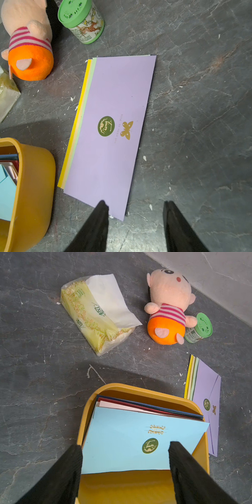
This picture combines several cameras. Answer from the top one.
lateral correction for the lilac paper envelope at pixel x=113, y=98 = left
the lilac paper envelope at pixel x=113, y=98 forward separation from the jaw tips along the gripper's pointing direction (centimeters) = 16.2
